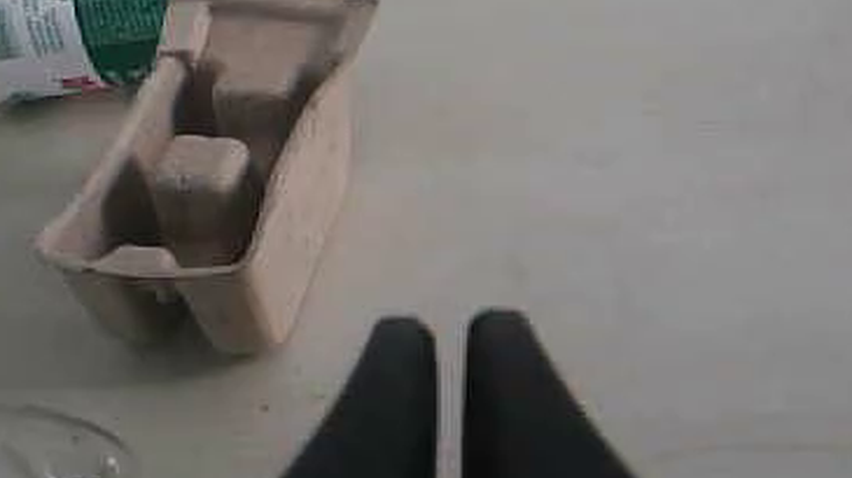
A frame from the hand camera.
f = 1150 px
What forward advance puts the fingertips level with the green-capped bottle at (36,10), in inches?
approximately 11.2 in

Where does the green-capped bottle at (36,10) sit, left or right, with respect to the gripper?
left

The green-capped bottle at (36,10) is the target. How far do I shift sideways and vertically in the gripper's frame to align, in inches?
left by 5.5 in; down by 1.6 in

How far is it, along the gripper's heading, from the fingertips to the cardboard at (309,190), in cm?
approximately 20.9 cm

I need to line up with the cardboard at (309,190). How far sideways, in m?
left by 0.039 m

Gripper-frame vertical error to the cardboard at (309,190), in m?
down by 0.075 m

